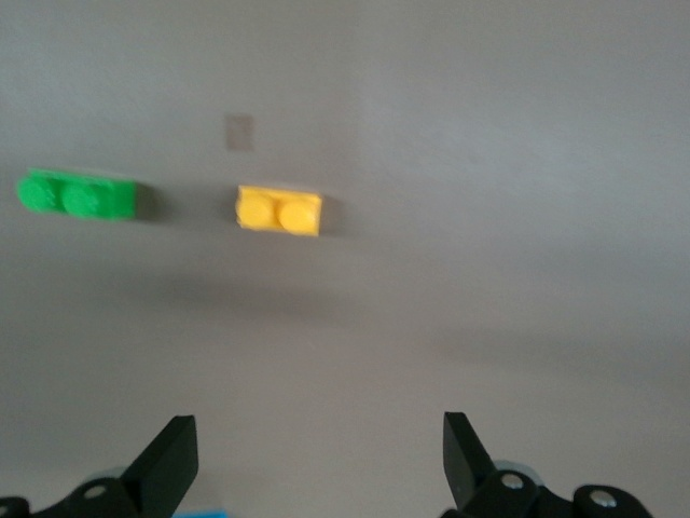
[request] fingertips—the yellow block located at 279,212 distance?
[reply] 197 millimetres
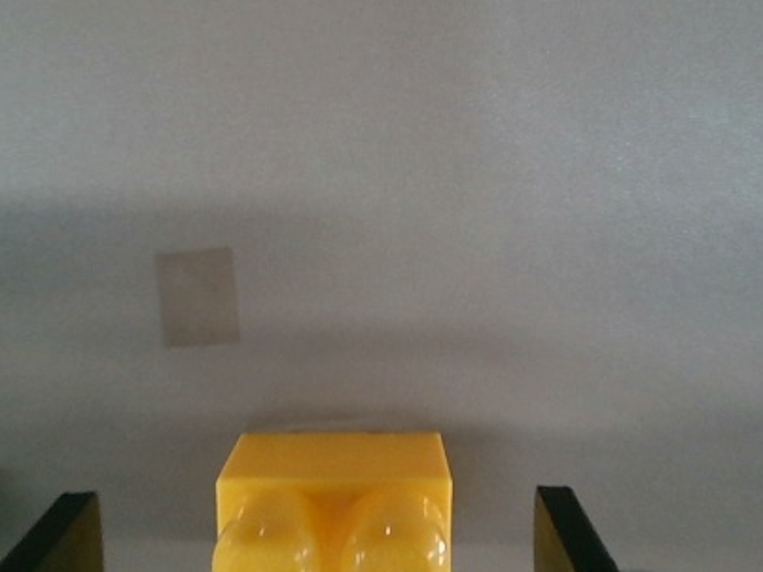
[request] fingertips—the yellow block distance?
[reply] 34 millimetres
